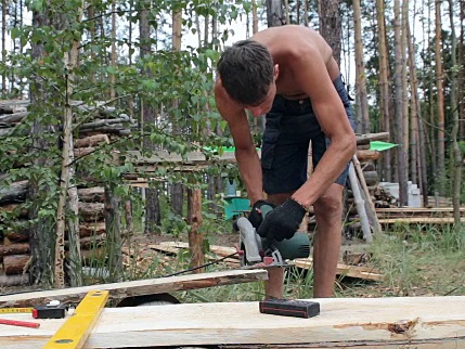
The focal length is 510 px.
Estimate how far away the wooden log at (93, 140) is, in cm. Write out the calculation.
Opposite edges: (73, 145), (108, 137)
Actual size: about 37.9 cm
Size in the image = sqrt((108 - 73)^2 + (145 - 137)^2) = 36 px
Depth = focal length * actual size / size in the image = 510 * 37.9 / 36 = 536.9 cm
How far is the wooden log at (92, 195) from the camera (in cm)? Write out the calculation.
Opposite edges: (77, 194), (104, 193)
Actual size: about 29.8 cm
Size in the image = sqrt((104 - 77)^2 + (194 - 193)^2) = 27 px
Depth = focal length * actual size / size in the image = 510 * 29.8 / 27 = 562.9 cm
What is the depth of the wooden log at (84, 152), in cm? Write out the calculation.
Opposite edges: (73, 152), (95, 149)
Actual size: about 21.6 cm
Size in the image = sqrt((95 - 73)^2 + (152 - 149)^2) = 22 px
Depth = focal length * actual size / size in the image = 510 * 21.6 / 22 = 500.7 cm
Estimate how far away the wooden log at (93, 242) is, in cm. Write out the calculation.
Opposite edges: (80, 244), (105, 239)
Actual size: about 28.3 cm
Size in the image = sqrt((105 - 80)^2 + (244 - 239)^2) = 25 px
Depth = focal length * actual size / size in the image = 510 * 28.3 / 25 = 577.3 cm
